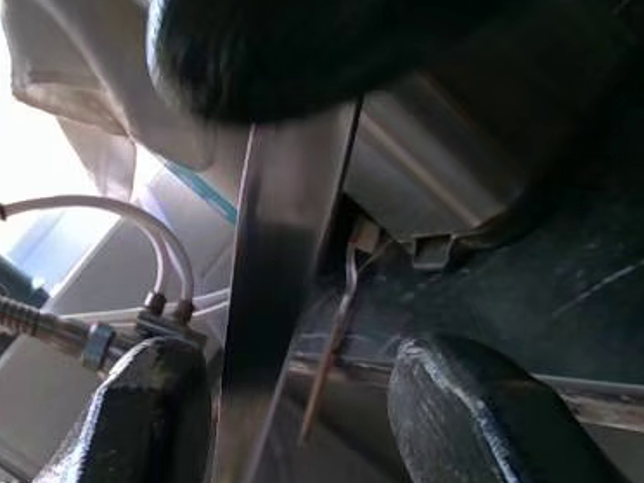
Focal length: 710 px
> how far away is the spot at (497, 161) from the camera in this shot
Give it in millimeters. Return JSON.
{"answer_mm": 284}
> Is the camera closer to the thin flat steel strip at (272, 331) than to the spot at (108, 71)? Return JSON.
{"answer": true}
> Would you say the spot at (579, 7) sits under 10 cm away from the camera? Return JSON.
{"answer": false}
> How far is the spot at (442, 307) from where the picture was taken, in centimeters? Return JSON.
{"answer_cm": 29}
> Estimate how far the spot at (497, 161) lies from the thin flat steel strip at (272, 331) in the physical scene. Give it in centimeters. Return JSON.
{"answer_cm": 21}
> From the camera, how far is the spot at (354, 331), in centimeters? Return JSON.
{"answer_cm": 35}
